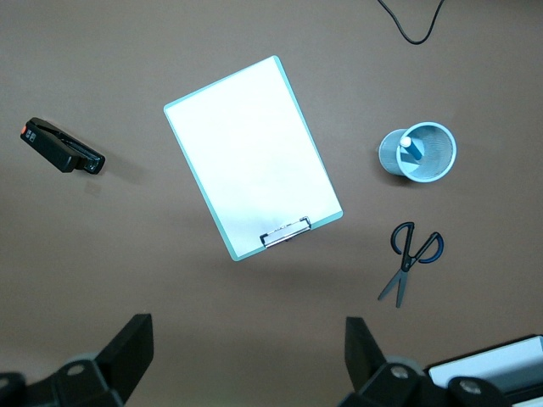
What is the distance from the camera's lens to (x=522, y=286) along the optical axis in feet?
2.000

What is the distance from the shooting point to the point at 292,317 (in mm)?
627

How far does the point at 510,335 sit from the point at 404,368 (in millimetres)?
688

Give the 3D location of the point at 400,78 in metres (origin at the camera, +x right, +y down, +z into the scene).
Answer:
(0.222, -0.221, 0.569)

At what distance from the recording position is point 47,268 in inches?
24.56

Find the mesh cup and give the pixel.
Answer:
(417, 152)

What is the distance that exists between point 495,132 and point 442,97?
11.6 centimetres

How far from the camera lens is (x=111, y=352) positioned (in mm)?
116

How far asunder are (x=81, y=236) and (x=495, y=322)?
2.637 feet

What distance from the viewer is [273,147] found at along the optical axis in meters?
0.586

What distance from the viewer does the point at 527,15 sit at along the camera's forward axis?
553mm

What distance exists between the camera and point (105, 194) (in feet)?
1.983

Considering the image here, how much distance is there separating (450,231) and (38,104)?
0.785m

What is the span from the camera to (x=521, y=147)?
0.579 meters

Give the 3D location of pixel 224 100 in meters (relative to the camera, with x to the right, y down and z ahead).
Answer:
(-0.087, -0.184, 0.578)

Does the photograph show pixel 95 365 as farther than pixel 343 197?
No

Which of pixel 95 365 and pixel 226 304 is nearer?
pixel 95 365

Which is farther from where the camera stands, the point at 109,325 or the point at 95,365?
the point at 109,325
